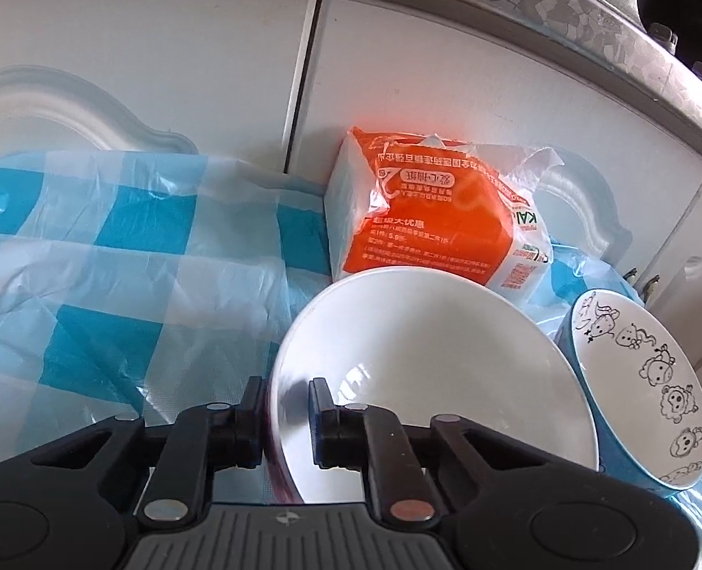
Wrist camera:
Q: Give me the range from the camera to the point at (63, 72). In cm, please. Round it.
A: 19 centimeters
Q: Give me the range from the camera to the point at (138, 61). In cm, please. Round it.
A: 20 centimeters
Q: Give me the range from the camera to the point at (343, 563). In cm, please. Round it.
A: 5 centimeters
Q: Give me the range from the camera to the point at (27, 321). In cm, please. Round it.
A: 15 centimeters
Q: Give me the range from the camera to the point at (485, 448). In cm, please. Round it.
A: 8 centimeters
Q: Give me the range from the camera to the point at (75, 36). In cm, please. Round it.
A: 17 centimeters
